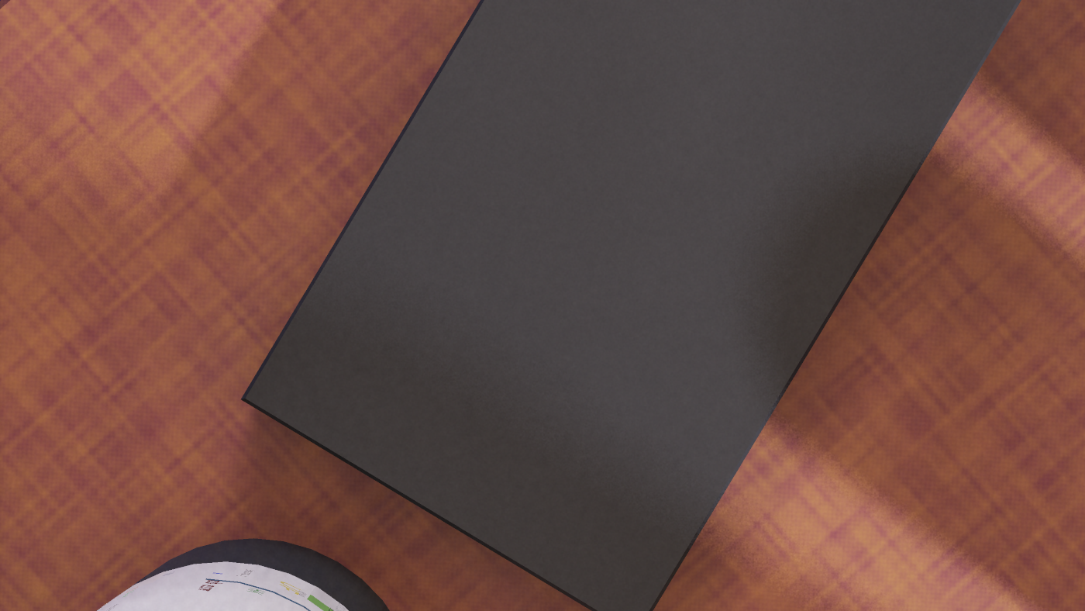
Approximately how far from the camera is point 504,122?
17.16 inches

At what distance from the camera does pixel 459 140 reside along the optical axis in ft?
1.430

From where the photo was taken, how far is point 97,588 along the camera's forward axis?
464 millimetres

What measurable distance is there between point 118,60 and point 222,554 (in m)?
0.114

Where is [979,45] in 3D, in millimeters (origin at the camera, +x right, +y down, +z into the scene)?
(93, -55, 435)

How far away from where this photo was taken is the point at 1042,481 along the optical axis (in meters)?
0.463

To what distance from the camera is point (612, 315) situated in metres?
0.436

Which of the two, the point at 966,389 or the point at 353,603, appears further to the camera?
the point at 966,389

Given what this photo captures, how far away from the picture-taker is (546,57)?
43.6cm

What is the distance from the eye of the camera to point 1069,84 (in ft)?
1.515

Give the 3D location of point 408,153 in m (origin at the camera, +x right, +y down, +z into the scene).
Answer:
(-0.029, -0.032, 0.436)

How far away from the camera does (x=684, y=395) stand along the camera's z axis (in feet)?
1.432

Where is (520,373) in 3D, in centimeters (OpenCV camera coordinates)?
(-0.5, 1.4, 43.6)

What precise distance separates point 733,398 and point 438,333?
64 mm

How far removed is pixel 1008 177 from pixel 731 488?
9.3cm

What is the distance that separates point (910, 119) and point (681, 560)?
105mm

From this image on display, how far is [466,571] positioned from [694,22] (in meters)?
0.132

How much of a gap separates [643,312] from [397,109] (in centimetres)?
7.5

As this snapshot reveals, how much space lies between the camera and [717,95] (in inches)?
17.15
